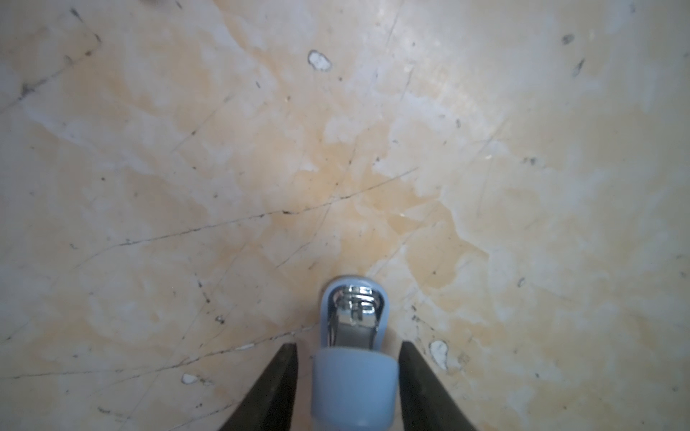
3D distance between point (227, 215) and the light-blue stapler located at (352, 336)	6.6 centimeters
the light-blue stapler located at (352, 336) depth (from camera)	9.1 centimeters
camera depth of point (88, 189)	9.4 centimeters
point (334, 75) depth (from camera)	8.5 centimeters
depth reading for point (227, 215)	9.7 centimeters
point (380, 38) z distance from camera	8.2 centimeters
